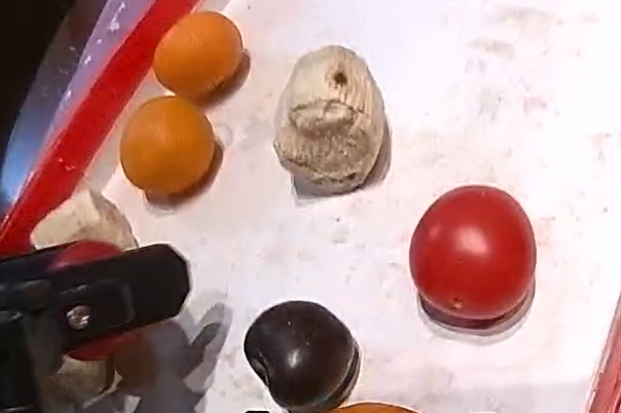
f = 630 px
Between saying the red tomato seen at x=472, y=255 is on the photo's right and saying it is on the photo's left, which is the mistake, the first or the second?
Answer:
The second.
From which side should air be blown at the red tomato seen at x=472, y=255 to move it away from the photo's middle, right or left?
Answer:
Left.
